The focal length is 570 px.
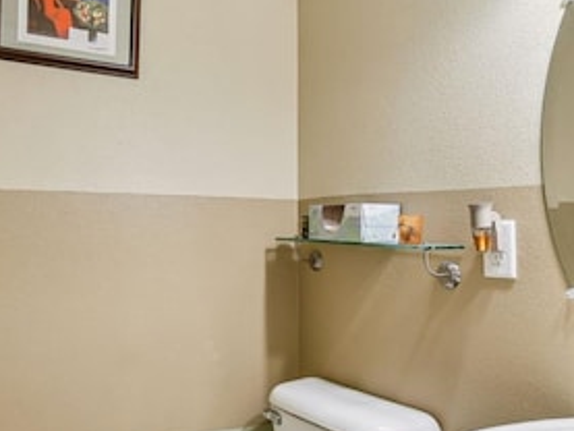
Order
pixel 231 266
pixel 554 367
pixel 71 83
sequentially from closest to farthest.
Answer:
pixel 554 367 → pixel 71 83 → pixel 231 266

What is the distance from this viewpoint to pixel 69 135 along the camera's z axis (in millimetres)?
1552

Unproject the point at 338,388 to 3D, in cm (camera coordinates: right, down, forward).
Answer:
(14, 52, 172)

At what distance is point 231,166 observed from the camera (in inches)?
72.8

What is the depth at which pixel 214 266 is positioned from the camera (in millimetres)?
1800

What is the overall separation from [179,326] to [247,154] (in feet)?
1.97

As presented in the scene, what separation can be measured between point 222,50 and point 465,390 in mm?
1212

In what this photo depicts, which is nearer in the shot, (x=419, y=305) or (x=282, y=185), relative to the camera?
(x=419, y=305)

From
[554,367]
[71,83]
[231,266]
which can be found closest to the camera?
[554,367]

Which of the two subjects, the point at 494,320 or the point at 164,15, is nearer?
the point at 494,320

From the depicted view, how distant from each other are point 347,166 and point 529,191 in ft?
1.85

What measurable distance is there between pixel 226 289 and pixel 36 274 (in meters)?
0.60

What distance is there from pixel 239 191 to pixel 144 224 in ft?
1.14

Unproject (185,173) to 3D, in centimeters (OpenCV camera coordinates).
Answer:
(-32, -13, 175)

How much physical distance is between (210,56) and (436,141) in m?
0.75

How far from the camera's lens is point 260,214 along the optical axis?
1.91 metres

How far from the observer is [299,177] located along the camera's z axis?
6.53 ft

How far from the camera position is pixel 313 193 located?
6.31ft

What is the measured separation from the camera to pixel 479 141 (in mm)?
1467

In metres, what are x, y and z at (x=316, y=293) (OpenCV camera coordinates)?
(0.08, 0.26, 1.90)

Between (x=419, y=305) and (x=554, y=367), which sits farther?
(x=419, y=305)

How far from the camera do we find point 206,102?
5.94ft

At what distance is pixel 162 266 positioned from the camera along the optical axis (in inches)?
66.9
